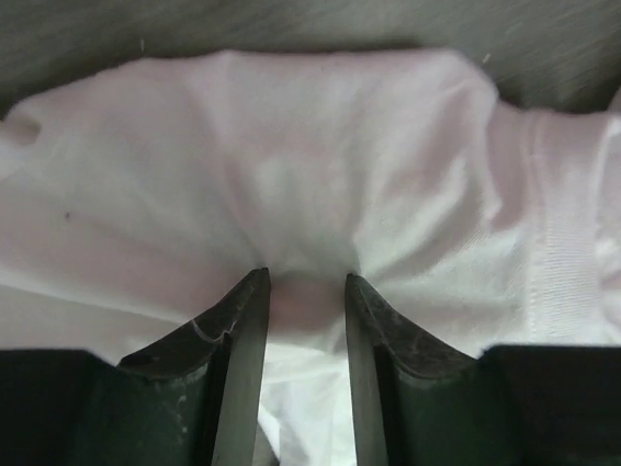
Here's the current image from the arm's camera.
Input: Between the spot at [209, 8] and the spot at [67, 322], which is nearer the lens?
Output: It looks like the spot at [209, 8] is nearer.
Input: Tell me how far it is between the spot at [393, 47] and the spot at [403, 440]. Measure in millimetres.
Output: 123 millimetres
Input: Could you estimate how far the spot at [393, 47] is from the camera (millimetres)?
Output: The depth is 143 millimetres.
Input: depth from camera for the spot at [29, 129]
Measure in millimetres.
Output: I'd say 124 millimetres.
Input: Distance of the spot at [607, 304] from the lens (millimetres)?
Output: Somewhere near 137 millimetres.
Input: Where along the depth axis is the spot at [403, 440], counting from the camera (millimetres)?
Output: Roughly 62 millimetres.
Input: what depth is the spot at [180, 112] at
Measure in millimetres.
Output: Approximately 126 millimetres.
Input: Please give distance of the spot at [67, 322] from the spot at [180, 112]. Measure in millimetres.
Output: Somewhere around 86 millimetres.
